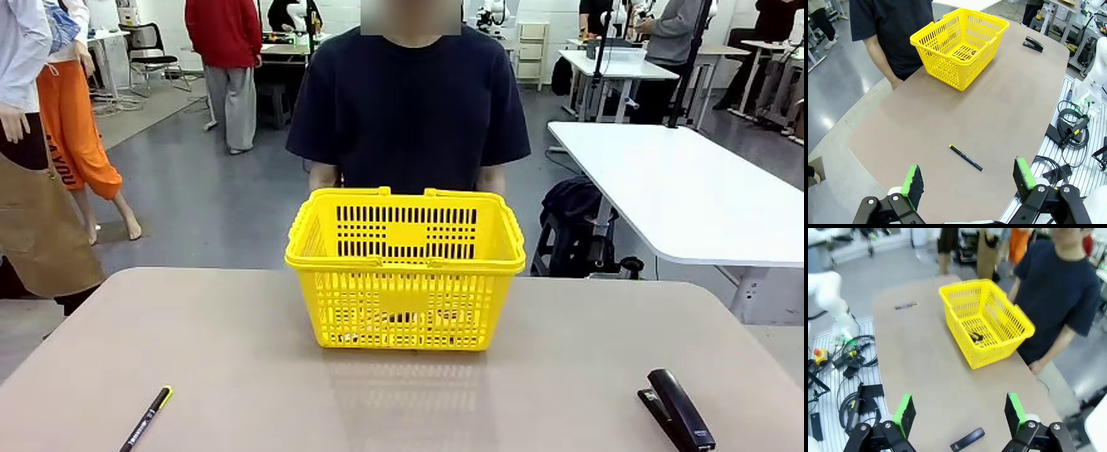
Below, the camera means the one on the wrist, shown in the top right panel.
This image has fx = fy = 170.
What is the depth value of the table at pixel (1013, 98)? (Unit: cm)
Depth: 65.0 centimetres.
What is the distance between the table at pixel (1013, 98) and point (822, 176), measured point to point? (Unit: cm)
184.1 centimetres
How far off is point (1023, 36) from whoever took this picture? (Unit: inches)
It's about 35.5 inches away.
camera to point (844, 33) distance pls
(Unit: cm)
I'd say 273.2 centimetres.
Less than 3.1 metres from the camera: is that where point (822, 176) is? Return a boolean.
True
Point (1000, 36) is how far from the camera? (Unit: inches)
The depth is 24.3 inches.
